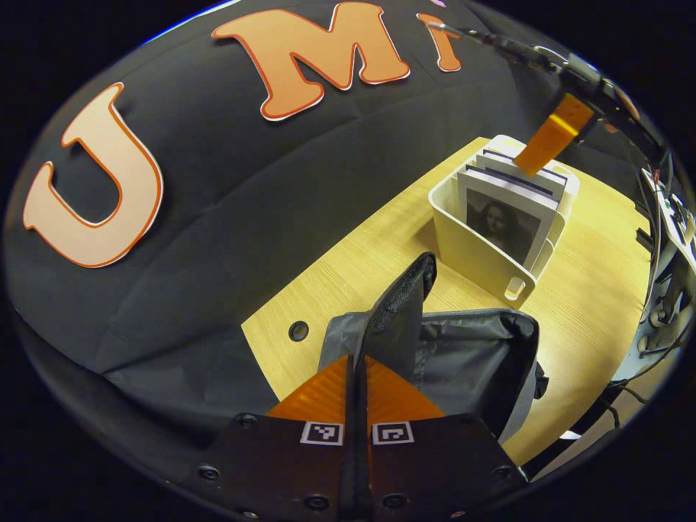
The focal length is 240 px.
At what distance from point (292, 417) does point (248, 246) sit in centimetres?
44.4

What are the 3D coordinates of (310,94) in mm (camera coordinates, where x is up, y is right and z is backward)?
(330, -66, -301)

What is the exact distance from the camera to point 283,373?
484 mm

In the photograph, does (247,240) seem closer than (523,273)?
No

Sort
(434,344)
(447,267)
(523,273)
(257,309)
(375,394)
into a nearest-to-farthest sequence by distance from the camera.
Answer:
1. (375,394)
2. (523,273)
3. (434,344)
4. (447,267)
5. (257,309)

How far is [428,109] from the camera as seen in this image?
461mm

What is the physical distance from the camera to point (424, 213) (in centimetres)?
60.9

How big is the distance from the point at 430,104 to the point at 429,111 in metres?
0.026

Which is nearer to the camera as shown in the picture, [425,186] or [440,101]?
[440,101]

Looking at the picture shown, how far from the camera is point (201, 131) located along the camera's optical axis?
0.246 metres

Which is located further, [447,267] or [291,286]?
[291,286]

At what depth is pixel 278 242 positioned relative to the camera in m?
0.508

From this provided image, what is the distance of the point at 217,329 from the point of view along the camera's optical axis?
0.546 meters

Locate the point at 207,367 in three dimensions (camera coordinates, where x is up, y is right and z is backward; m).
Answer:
(-0.380, -0.445, -0.560)

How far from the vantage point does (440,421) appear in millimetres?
62

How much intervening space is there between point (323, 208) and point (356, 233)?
0.155 metres

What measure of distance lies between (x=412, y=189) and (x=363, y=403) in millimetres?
701

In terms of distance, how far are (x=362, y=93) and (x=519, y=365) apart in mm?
655

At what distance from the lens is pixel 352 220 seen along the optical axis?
62.2 centimetres

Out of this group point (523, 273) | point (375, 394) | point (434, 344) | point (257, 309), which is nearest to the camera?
point (375, 394)

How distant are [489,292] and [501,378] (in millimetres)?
210

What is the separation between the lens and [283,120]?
0.317 m

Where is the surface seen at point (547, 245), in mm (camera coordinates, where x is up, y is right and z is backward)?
(34, 356, -299)
